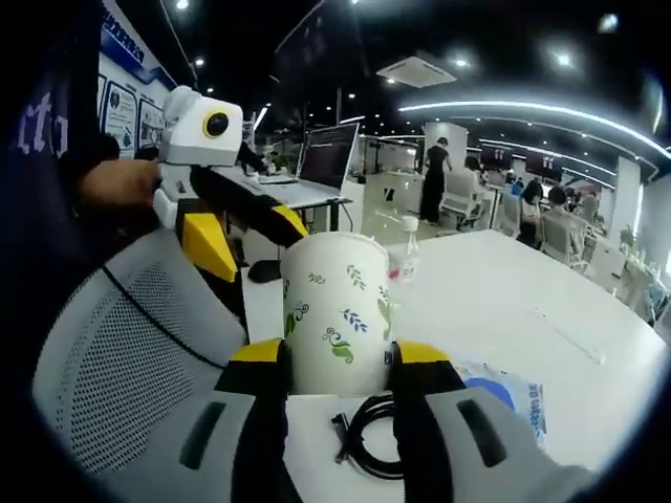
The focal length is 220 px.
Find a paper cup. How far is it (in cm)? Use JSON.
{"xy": [337, 315], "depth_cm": 9.4}
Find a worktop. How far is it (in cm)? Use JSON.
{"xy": [525, 294], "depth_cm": 43.8}
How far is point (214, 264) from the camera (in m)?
0.109
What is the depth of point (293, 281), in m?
0.108
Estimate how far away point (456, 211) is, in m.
2.576
